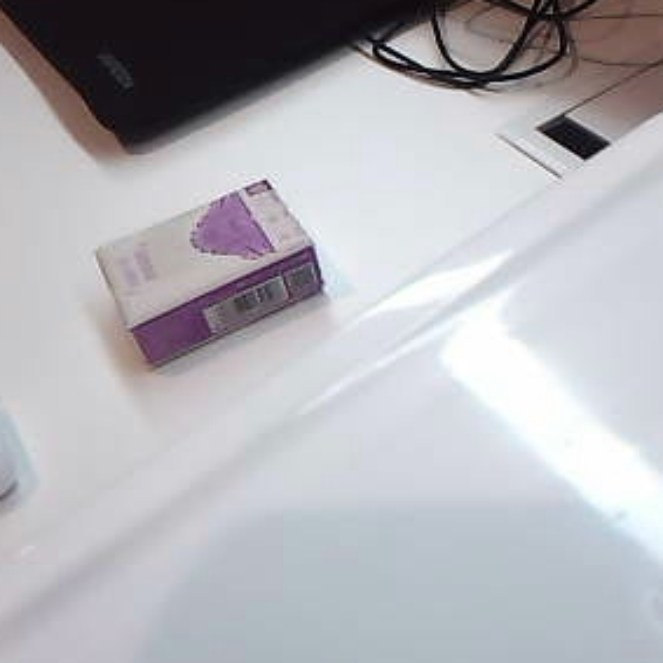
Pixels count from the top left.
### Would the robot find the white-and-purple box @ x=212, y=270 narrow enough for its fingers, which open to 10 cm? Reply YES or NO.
YES

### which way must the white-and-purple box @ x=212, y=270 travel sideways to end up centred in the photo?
Right

